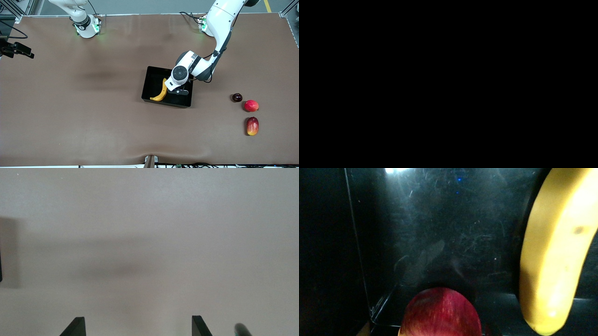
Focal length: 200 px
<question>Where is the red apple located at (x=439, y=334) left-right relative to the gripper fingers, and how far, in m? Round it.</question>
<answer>Right 0.01 m.</answer>
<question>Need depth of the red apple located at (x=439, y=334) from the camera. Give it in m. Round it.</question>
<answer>Roughly 0.14 m.</answer>
